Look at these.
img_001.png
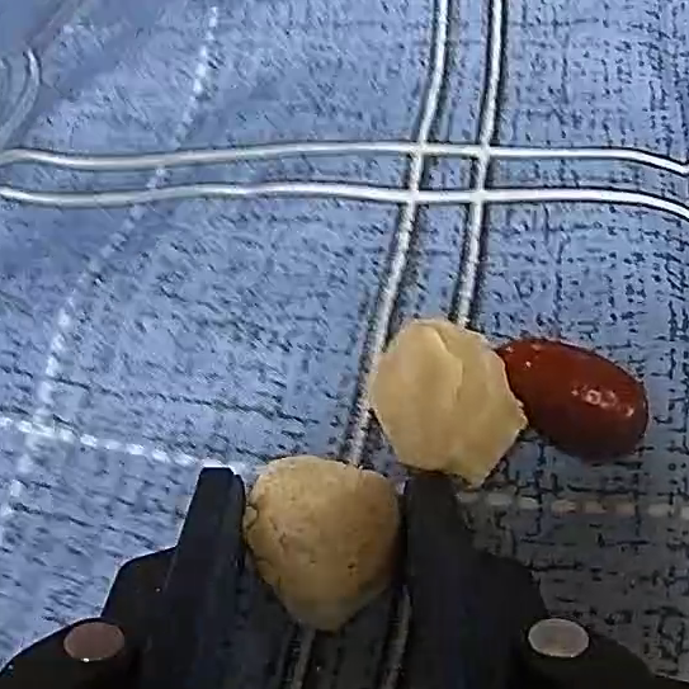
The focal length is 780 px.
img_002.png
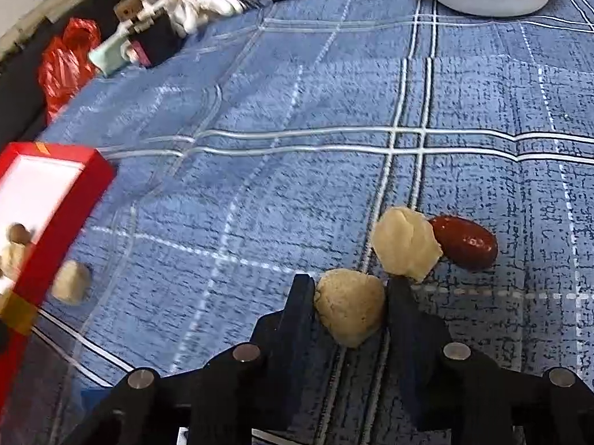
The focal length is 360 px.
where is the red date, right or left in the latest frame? Right
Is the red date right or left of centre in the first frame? Right
